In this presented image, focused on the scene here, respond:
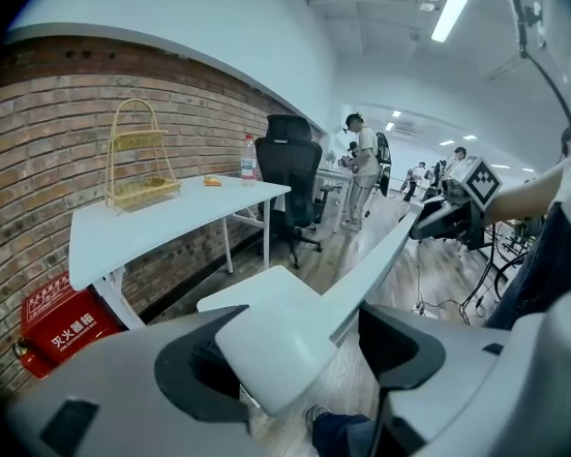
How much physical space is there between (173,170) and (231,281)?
856 millimetres

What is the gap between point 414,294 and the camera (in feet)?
3.49

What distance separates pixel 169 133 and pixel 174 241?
61.3 centimetres

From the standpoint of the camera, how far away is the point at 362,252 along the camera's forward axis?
165.4cm

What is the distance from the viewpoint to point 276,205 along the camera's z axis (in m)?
1.20

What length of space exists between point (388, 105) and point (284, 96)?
7.014 feet

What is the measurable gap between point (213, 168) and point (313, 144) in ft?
2.24

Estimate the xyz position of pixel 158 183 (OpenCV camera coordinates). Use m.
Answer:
(-0.512, -0.178, 0.537)

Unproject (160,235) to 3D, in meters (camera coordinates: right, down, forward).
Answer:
(-0.261, 0.014, 0.288)

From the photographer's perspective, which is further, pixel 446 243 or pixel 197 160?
pixel 446 243

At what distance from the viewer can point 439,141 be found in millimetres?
2828

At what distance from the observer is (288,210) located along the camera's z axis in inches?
46.97

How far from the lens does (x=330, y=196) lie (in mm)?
3866

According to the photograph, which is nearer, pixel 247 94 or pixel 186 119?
pixel 186 119

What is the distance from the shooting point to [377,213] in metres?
3.06

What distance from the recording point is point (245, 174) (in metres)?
0.67

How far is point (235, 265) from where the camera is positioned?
1327mm

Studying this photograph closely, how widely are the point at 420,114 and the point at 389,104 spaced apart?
0.58 m

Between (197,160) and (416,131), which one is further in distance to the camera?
(416,131)

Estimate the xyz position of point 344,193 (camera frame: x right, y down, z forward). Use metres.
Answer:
(0.731, -0.434, 1.826)

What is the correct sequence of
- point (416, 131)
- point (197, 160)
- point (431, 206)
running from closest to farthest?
point (431, 206), point (197, 160), point (416, 131)

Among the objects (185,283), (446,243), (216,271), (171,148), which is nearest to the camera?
(171,148)

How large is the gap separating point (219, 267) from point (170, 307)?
19.66 inches
